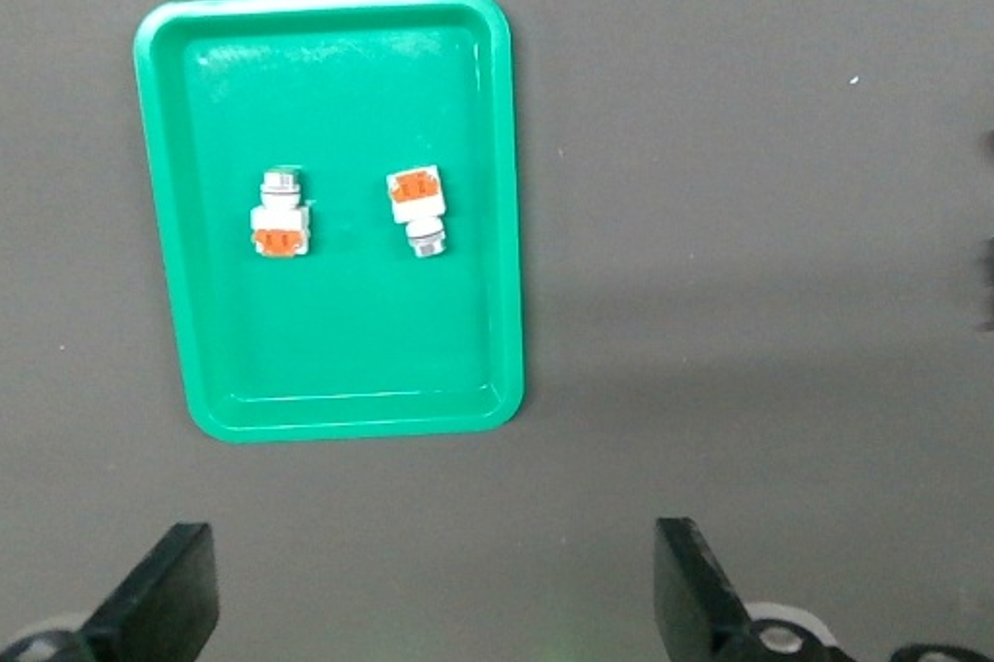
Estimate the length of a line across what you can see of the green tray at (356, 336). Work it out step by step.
Actual span ≈ 26.1 cm
Edge pixels: (159, 224), (514, 207)
Apparent span = √((514 - 159)² + (224 - 207)²) = 355 px
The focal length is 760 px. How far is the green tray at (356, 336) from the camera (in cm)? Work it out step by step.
Distance = focal length · actual span / apparent span = 760 · 26.1 / 355 = 55.9 cm
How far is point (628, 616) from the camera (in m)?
0.675
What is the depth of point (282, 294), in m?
0.594
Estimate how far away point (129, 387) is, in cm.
61.3
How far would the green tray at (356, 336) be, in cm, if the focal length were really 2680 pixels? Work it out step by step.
Distance = focal length · actual span / apparent span = 2680 · 26.1 / 355 = 197.0 cm
